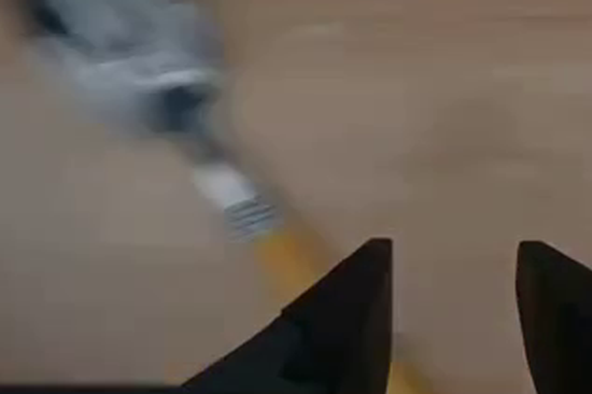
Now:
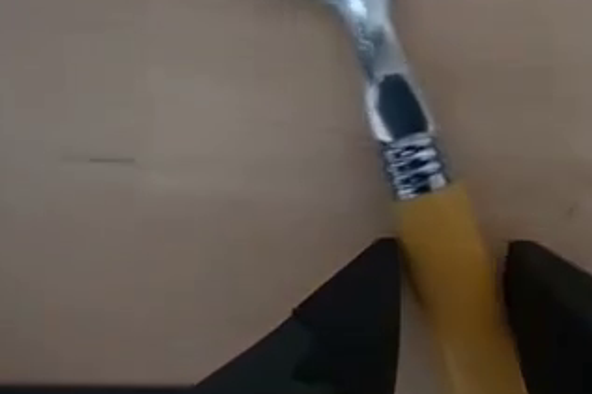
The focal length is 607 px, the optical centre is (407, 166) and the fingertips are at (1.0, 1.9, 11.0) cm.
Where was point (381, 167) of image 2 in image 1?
[225, 224]
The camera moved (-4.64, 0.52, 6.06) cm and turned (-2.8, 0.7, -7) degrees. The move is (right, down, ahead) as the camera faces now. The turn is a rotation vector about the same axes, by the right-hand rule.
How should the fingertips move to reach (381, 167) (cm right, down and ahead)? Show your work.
Same point in image 1: (225, 224)
Lens distortion: small
With the camera's turn undone = (225, 224) rotated by (2.8, -0.7, 7) degrees = (213, 171)
Disparity in x = 213 - 381 = -168 px
Pixels from centre = 213 - 407 = -194 px
Depth = (focal length × move right - pixels from centre × move ahead) / disparity = (607 × (-4.64) - (-194) × 6.06) / (-168) = (-2816.48 - (-1175.64)) / (-168) = -1640.84 / (-168) = 9.8 cm
Right of the camera = (x - centre x) × depth / focal length = (381 - 407) × 9.8 / 607 = -0.4 cm
Down from the camera = (y - centre y) × depth / focal length = (167 - 166) × 9.8 / 607 = 0.0 cm
Offset = (right, down, depth) - fingertips = (-0.4, 0.0, 9.8) - (1.0, 1.9, 11.0) = (-1.4, -1.9, -1.2) cm
Between the fingers? no
